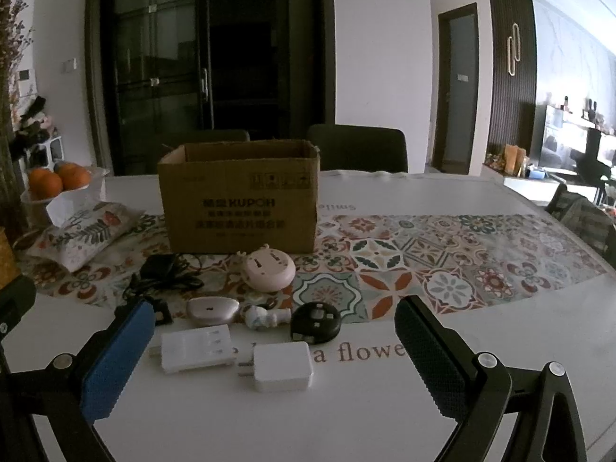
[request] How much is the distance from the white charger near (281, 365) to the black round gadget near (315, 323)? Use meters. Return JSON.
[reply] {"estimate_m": 0.063}
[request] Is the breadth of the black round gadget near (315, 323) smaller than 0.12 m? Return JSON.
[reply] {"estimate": true}
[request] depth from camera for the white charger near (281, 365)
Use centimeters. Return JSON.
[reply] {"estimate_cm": 24.1}
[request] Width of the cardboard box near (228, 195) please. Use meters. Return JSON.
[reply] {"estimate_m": 0.223}
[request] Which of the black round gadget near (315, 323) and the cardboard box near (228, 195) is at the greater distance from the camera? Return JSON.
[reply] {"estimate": "cardboard box"}
